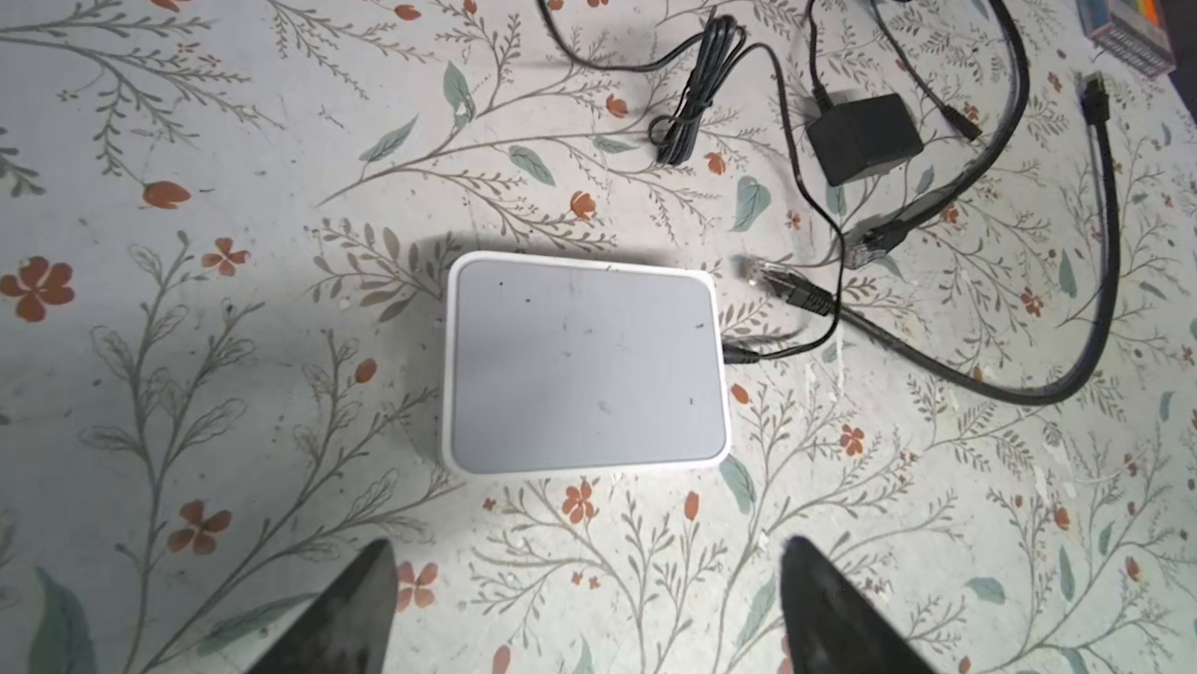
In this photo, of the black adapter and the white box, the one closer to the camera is the white box.
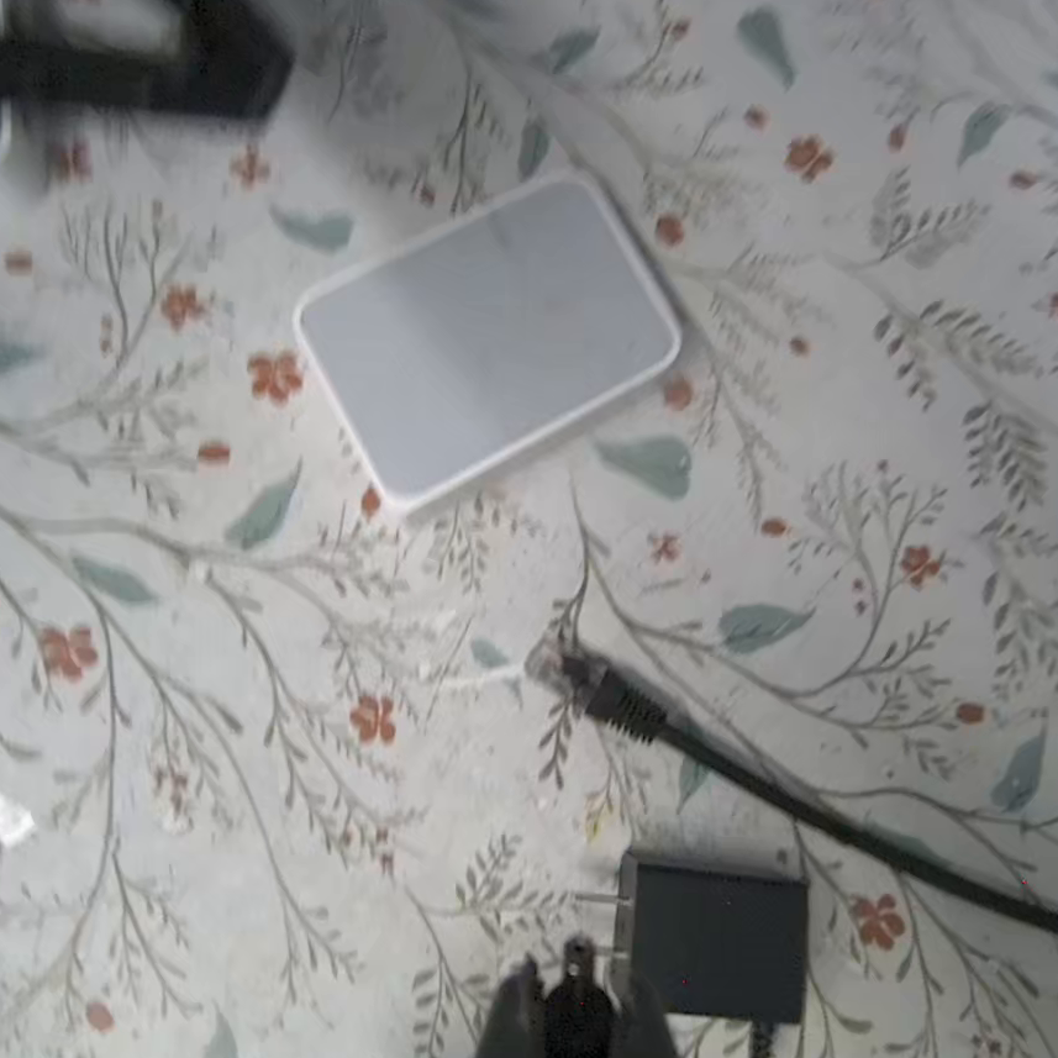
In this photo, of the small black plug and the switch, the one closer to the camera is the small black plug.
